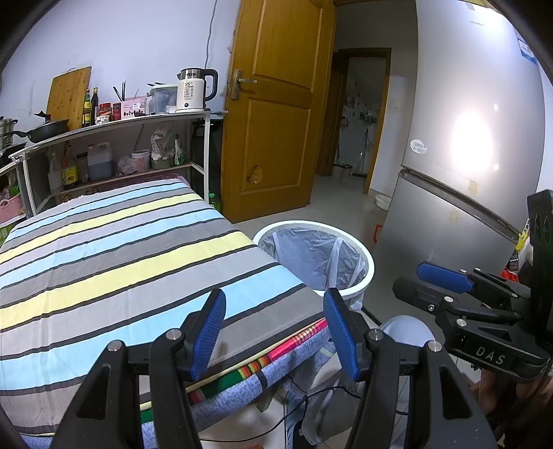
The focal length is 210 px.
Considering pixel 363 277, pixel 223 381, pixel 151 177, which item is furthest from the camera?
pixel 151 177

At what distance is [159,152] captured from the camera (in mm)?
1059

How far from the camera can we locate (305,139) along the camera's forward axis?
145.1 centimetres

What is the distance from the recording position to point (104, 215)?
1.146 ft

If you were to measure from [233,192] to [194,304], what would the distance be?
116.3cm

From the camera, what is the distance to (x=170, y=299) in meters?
0.211

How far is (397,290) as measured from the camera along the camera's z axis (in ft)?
0.458

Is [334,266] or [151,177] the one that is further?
[151,177]

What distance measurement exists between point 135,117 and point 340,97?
2792 millimetres

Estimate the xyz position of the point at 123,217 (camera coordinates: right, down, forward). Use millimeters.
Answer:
(-305, -40, 353)

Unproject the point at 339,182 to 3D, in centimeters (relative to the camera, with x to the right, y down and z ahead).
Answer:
(91.6, -75.3, 278.2)

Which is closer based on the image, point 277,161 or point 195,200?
point 195,200

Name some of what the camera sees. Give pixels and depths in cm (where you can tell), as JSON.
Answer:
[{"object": "silver fridge", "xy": [466, 138]}, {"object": "white trash bin", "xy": [367, 273], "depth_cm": 36.0}, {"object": "table", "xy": [121, 262], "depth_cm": 24.6}]

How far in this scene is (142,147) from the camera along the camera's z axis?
1.114 meters

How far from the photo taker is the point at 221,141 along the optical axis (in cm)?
118.1

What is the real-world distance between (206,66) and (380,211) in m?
2.079

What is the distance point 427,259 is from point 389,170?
2.002m

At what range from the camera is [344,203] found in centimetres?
207.1
